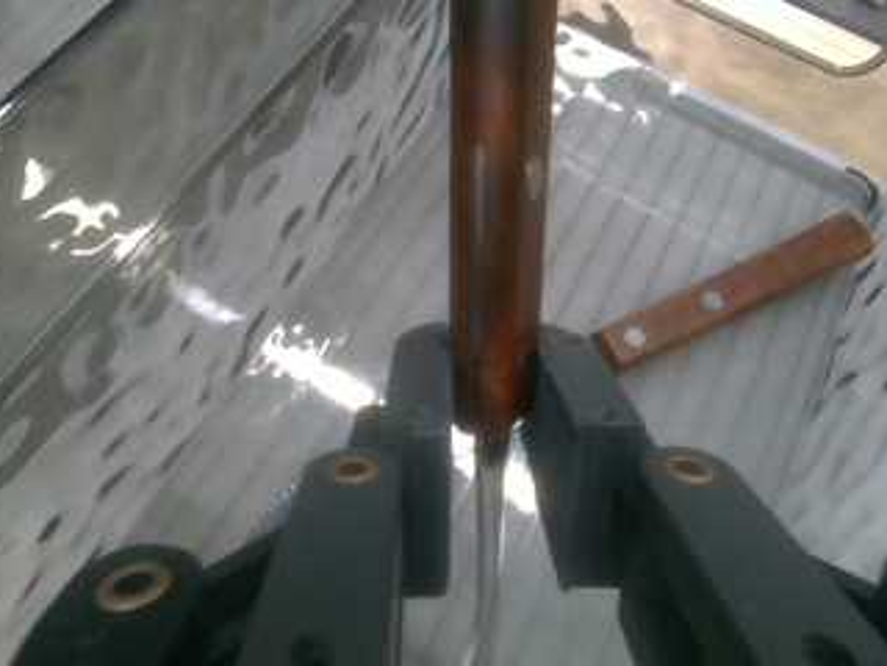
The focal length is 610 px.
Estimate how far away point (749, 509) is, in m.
0.063
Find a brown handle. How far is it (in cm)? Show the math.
Pixel: (832, 242)
Edge pixels: (724, 272), (743, 312)
Size in pixels = √((743 - 724)² + (312 - 272)²) = 44 px
Physical size ≈ 1.3 cm
Depth = focal length · physical size / size in pixels = 610 · 1.3 / 44 = 18.0 cm
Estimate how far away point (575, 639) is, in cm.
15.1
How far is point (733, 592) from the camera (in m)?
0.051
